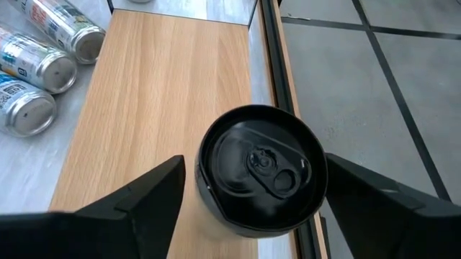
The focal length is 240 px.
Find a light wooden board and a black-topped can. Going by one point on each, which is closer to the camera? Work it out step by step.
Light wooden board: at (170, 80), depth ≈ 29.3 cm
Black-topped can: at (261, 177), depth ≈ 9.1 cm
Comparison: 9.1 < 29.3
Answer: black-topped can
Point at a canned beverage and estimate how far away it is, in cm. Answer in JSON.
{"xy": [27, 104], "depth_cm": 24.7}
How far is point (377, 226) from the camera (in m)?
0.071
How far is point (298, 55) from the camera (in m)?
1.635
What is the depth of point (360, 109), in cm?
149.8
